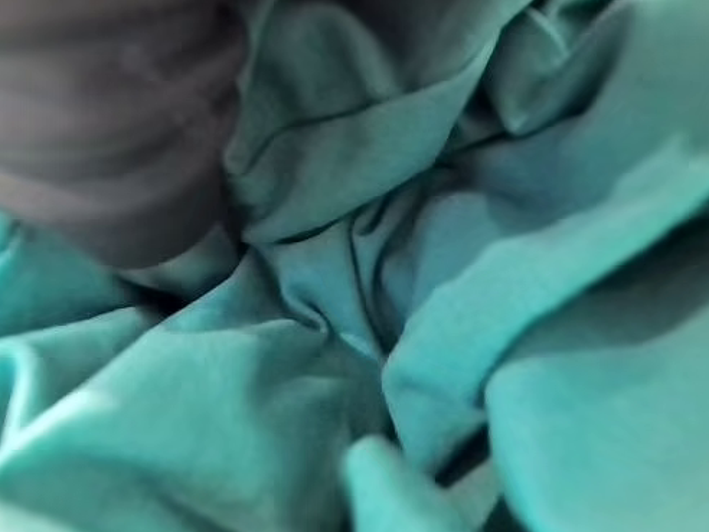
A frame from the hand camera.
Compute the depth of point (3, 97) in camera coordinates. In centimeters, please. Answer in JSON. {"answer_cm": 5.4}
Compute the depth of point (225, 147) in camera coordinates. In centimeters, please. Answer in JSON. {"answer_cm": 7.3}
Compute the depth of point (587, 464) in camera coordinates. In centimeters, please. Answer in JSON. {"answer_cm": 4.6}
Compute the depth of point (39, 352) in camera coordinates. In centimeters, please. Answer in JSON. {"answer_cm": 6.8}
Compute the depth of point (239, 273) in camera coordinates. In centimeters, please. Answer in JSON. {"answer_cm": 8.3}
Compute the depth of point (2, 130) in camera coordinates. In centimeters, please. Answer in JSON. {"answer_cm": 5.8}
